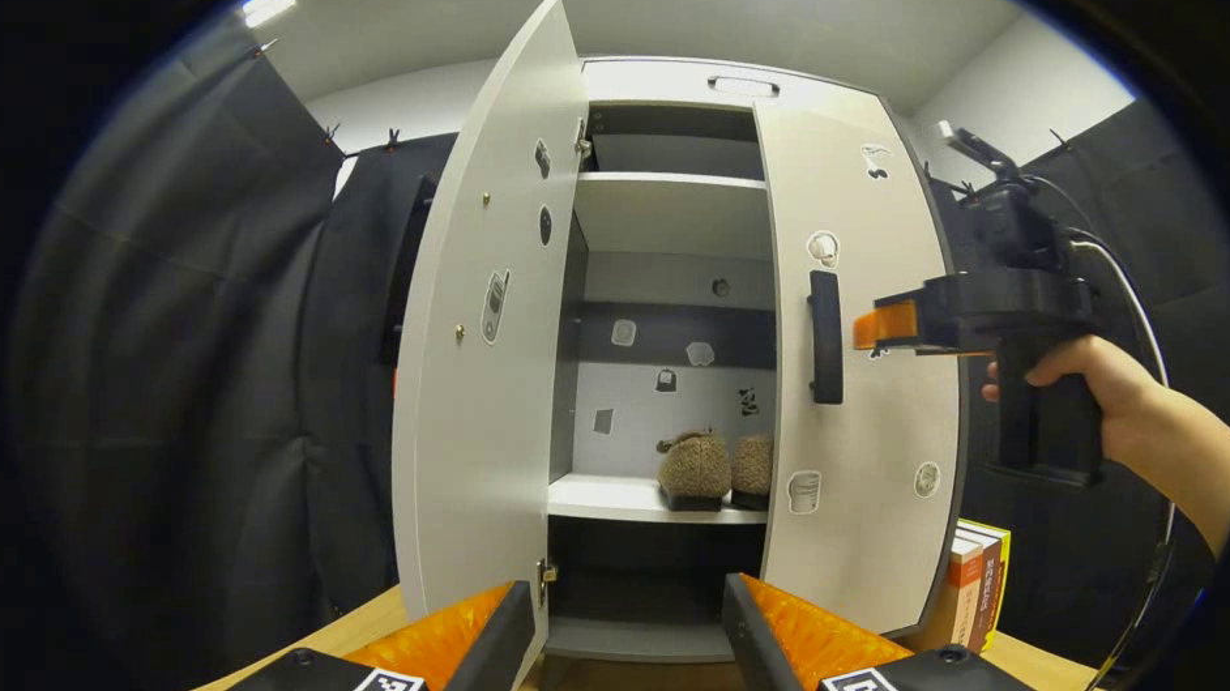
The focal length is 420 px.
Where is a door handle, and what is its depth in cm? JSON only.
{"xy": [824, 281], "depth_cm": 40.0}
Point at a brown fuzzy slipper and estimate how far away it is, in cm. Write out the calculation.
Position in the image: (697, 455)
Endpoints: (658, 472), (730, 469)
Apparent span = √((730 - 658)² + (472 - 469)²) = 72 px
True span ≈ 8.5 cm
Distance = focal length × true span / apparent span = 420 × 8.5 / 72 = 49.6 cm
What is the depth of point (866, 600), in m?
0.401
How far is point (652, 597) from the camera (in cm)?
60.5
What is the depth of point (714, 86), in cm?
48.2
